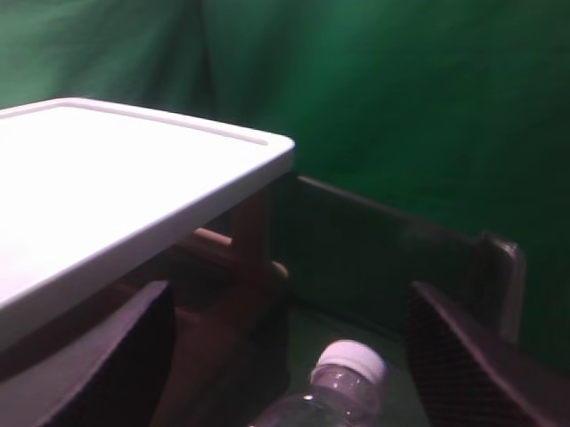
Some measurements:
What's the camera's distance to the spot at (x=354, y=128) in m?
0.455
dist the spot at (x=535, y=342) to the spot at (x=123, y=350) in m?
0.480
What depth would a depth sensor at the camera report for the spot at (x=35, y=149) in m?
0.270
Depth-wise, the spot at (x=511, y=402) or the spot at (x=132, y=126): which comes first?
spot at (x=511, y=402)
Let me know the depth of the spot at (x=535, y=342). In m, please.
0.451
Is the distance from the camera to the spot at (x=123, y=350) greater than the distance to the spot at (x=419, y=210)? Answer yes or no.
No.
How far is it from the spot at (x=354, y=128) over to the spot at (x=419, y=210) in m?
0.109
